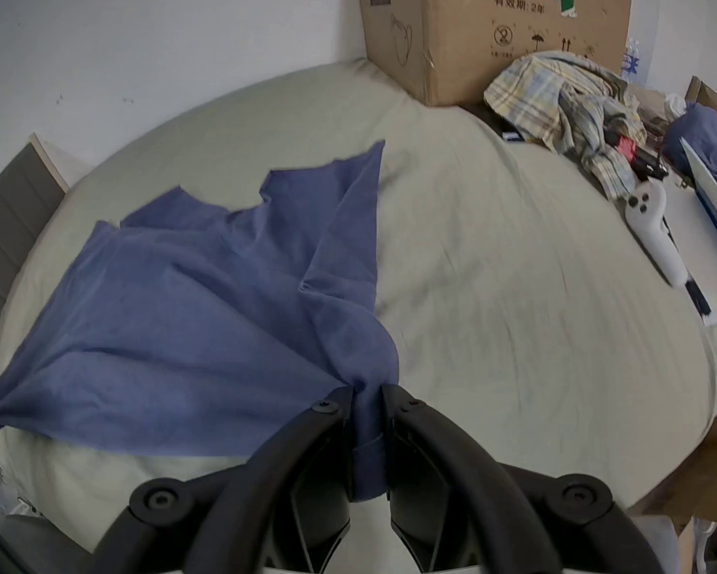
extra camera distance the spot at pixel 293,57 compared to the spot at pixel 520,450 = 57.8cm
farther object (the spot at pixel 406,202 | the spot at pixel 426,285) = the spot at pixel 406,202
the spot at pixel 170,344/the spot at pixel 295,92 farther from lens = the spot at pixel 295,92
